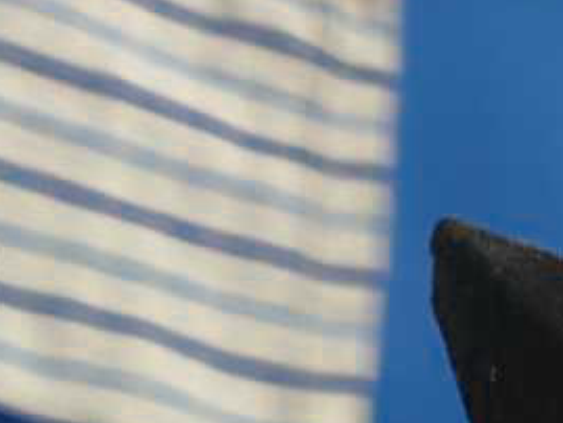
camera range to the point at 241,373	29.9 cm
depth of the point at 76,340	28.5 cm
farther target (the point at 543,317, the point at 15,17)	The point at 15,17
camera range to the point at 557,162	36.3 cm
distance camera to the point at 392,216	33.5 cm
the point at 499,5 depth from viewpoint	37.0 cm
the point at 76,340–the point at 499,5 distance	15.9 cm
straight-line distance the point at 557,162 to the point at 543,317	24.4 cm
